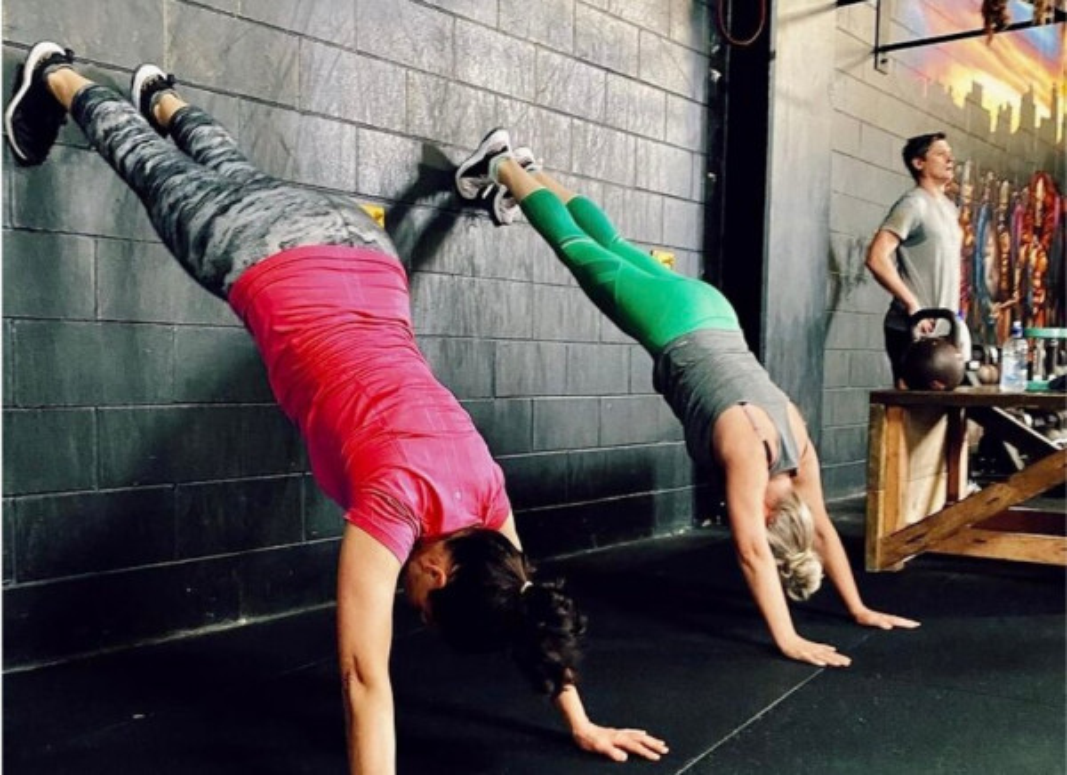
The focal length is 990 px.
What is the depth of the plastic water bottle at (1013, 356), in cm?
403.7
